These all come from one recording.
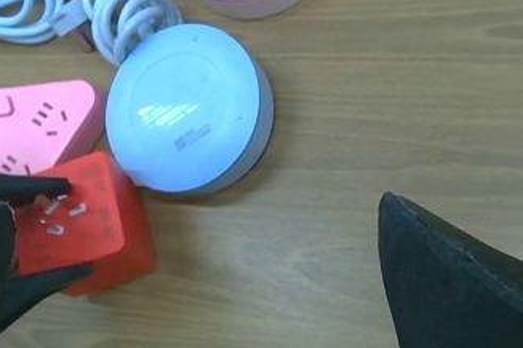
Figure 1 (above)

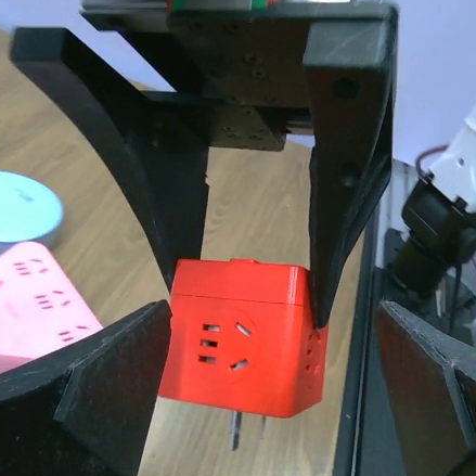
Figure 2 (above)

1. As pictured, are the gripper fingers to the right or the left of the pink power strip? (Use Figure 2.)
right
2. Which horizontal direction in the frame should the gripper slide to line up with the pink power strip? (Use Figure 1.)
left
